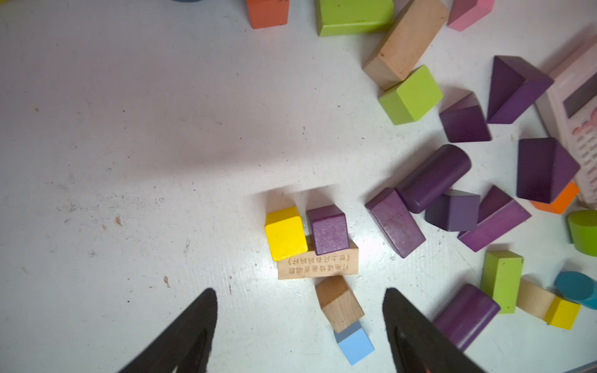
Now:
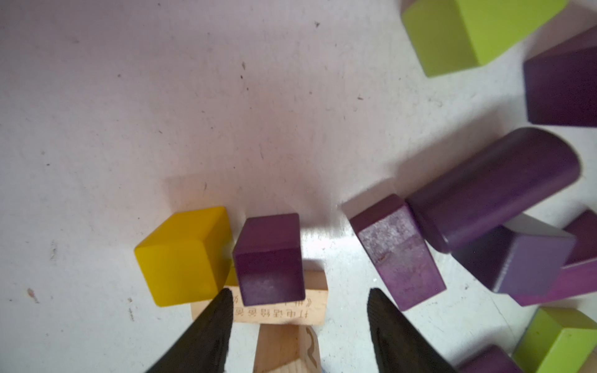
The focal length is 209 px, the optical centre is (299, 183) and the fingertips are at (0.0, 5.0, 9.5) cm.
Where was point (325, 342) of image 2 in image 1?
[358, 294]
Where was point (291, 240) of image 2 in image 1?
[340, 212]
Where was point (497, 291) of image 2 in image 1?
[450, 231]
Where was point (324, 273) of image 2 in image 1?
[354, 241]
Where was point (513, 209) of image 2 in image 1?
[447, 184]
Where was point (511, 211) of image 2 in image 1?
[446, 185]
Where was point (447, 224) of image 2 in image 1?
[417, 195]
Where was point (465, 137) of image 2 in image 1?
[419, 152]
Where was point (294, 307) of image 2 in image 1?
[340, 262]
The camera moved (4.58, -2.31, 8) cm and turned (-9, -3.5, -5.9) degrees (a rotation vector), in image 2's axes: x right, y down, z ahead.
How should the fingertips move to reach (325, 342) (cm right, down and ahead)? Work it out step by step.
In image 1: (358, 294)
Lens distortion: small
Corrected for the turn = (358, 294) rotated by (9, 3.5, 5.9) degrees = (358, 262)
Parallax in y = 262 − 342 = -80 px
Pixels from centre = 262 − 183 = 79 px
Depth = (focal length × move down − pixels from centre × move ahead) / parallax = (209 × (-2.31) − 79 × 8) / (-80) = (-482.79 − 632) / (-80) = -1114.79 / (-80) = 13.9 cm
Right of the camera ≈ 1.7 cm
Down from the camera ≈ 9.9 cm
Offset = (right, down, depth) − fingertips = (1.7, 9.9, 13.9) − (0.0, 5.0, 9.5) = (1.7, 4.9, 4.4) cm
Is that point where the fingertips would close? no
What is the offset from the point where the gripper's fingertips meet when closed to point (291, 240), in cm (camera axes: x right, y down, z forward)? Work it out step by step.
In image 1: (340, 212)
Lens distortion: small
Corrected for the turn = (340, 212) rotated by (9, 3.5, 5.9) degrees = (351, 184)
Parallax in x = 351 − 291 = 60 px
Pixels from centre = 351 − 299 = 52 px
Depth = (focal length × move right − pixels from centre × move ahead) / parallax = (209 × 4.58 − 52 × 8) / 60 = (957.22 − 416) / 60 = 541.22 / 60 = 9.0 cm
Right of the camera ≈ -0.3 cm
Down from the camera ≈ 2.3 cm
Offset = (right, down, depth) − fingertips = (-0.3, 2.3, 9.0) − (0.0, 5.0, 9.5) = (-0.3, -2.7, -0.5) cm
Is that point where the fingertips would close? no
